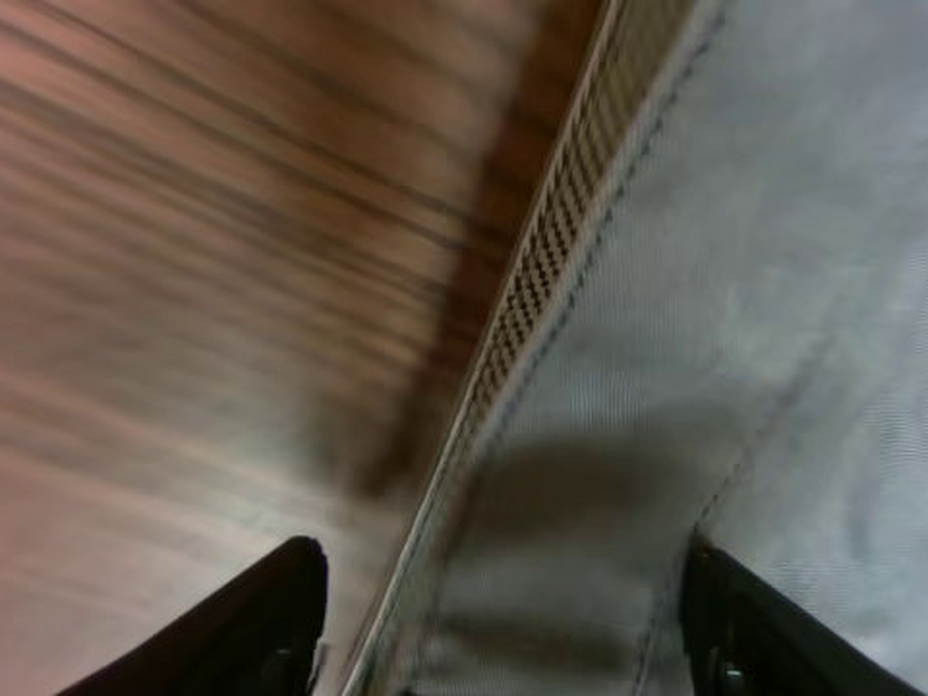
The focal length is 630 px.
In the wrist camera view, aligning the jaws with the grey cloth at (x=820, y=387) takes a move of 53 millimetres right and 20 millimetres up.
Measured along the approach axis, the fingertips are short of the grey cloth by 21 millimetres.
